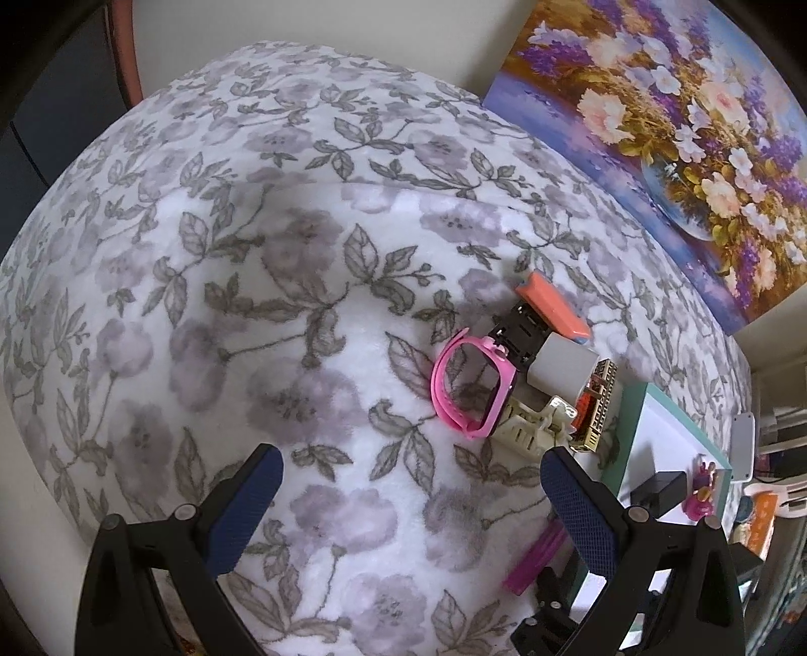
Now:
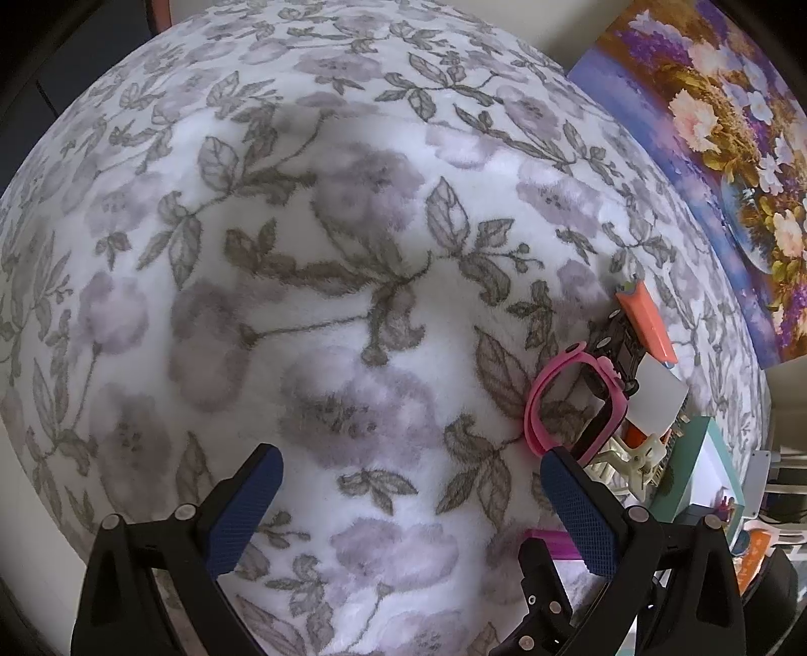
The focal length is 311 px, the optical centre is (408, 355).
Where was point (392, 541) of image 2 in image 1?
[338, 505]
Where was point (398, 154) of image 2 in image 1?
[322, 211]
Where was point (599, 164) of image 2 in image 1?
[507, 181]
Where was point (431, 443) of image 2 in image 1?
[359, 422]
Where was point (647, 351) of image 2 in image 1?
[553, 331]
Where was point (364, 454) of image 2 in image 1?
[309, 433]
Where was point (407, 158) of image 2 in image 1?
[329, 213]
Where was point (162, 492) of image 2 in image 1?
[165, 479]
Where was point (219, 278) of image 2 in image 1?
[202, 318]
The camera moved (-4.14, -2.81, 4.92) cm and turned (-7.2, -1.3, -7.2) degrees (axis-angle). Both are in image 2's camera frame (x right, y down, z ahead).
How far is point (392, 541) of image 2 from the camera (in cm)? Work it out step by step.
In image 1: (338, 505)
Lens distortion: too large to triangulate
Depth by eye ≈ 13.4 cm
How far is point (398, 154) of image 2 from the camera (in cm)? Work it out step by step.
In image 1: (322, 211)
Lens distortion: too large to triangulate
Depth by eye ≈ 15.8 cm
